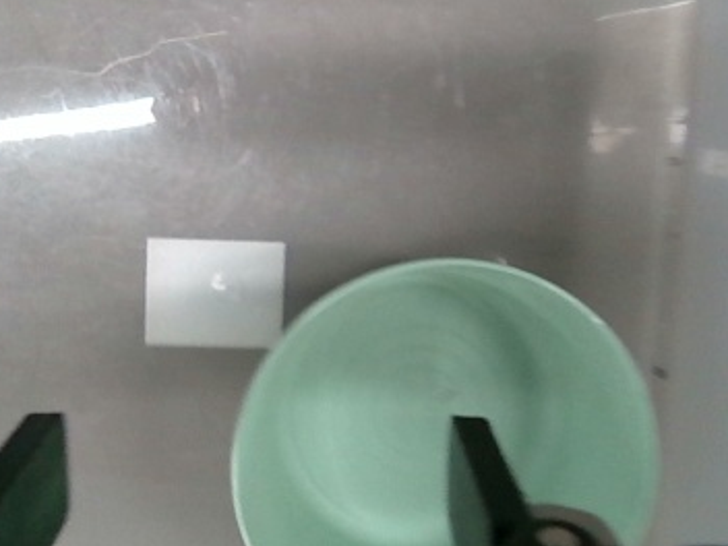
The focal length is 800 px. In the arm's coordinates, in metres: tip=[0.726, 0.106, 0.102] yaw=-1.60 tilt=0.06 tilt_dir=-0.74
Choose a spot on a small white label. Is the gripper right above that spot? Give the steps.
Small white label: at (209, 292)
Where the gripper would land: (262, 372)
Offset right in the picture ≈ -0.017 m
Offset up in the picture ≈ 0.021 m
Picture right, in the arm's axes = (cos(yaw), sin(yaw)) = (cos(-1.60), sin(-1.60)) = (-0.029, -1.000)
Picture up, in the arm's axes = (-sin(yaw), cos(yaw)) = (1.000, -0.029)
Move = offset right × picture right + offset up × picture up = -0.017 × (-0.029, -1.000) + 0.021 × (1.000, -0.029) = (0.021, 0.016) m
New position = tip + move = (0.726, 0.106) + (0.021, 0.016) = (0.747, 0.122) m
Distance to move = √(0.021² + 0.016²) = 0.026 m
Lined up (within 0.02 m)? 0.026 ≥ 0.02, so no
